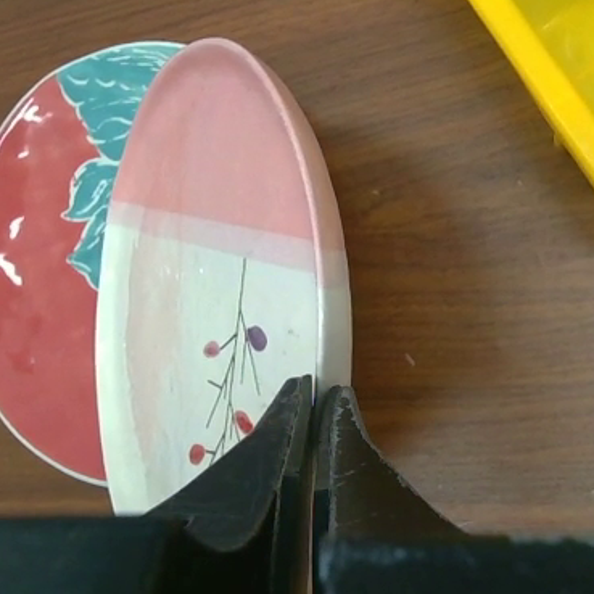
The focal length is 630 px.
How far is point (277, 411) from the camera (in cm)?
11.9
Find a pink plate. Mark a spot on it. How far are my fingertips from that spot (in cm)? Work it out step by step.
Where the fingertips would meet: at (320, 397), depth ≈ 14.8 cm
Pink plate: at (34, 206), depth ≈ 33.1 cm
Ahead = object depth − fingertip depth = 33.1 − 14.8 = 18.3 cm
Right of the fingertips ≈ -16.2 cm
Down from the fingertips ≈ -7.0 cm
Straight-line distance = √(ahead² + right² + down²) = √(18.3² + (-16.2)² + (-7.0)²) = 25.4 cm
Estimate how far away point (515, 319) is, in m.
0.270
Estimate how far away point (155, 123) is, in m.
0.232
